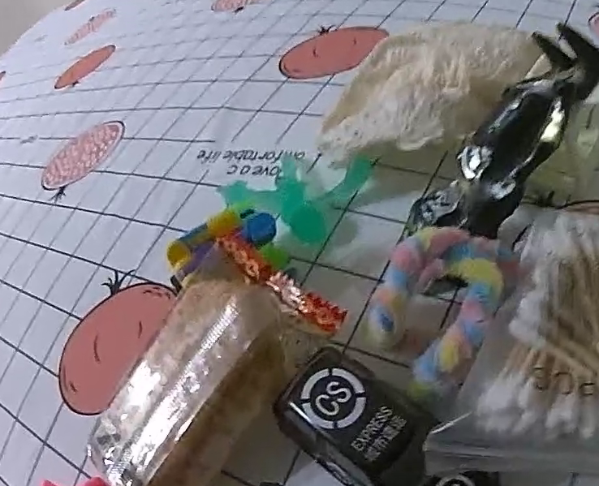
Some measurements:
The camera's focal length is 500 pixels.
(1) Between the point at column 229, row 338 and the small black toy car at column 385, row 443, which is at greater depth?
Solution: The point at column 229, row 338 is farther.
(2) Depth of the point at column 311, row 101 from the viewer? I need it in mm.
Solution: 280 mm, roughly.
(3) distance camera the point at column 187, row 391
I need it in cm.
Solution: Approximately 14.5 cm.
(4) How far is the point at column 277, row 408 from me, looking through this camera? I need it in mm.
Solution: Somewhere near 147 mm.
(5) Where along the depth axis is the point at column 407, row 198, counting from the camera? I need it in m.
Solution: 0.213 m.
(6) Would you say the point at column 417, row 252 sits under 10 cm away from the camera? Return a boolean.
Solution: false
